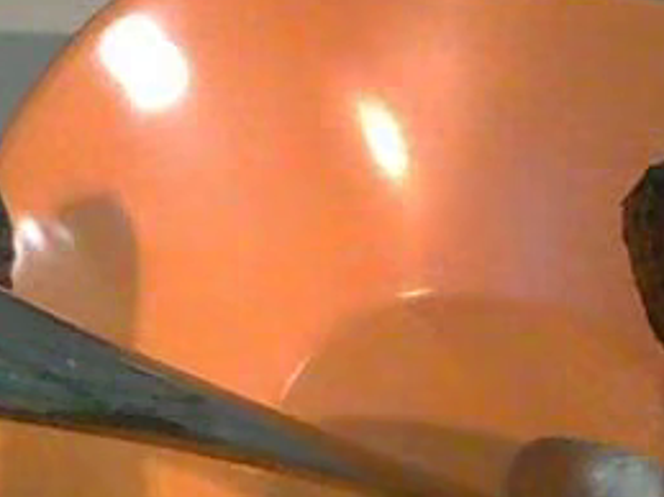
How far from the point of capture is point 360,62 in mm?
201

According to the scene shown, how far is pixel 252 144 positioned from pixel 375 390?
0.160ft

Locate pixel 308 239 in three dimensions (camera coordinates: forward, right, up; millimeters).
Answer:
(194, -5, 2)

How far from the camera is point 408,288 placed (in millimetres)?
204

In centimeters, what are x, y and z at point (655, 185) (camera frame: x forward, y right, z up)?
(10.0, 3.0, 0.6)

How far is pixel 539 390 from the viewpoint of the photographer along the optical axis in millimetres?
194

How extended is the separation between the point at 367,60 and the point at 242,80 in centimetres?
2.8

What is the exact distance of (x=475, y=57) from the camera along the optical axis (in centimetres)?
20.8

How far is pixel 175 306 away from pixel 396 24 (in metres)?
0.075

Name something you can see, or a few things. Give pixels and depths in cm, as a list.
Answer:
- spoon (185, 395): 9.1 cm

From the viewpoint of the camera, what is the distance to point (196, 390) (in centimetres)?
9.3

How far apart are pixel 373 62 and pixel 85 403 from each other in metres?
0.135

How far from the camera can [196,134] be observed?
18.0cm

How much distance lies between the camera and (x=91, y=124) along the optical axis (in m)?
0.161

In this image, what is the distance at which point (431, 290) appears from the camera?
205 millimetres
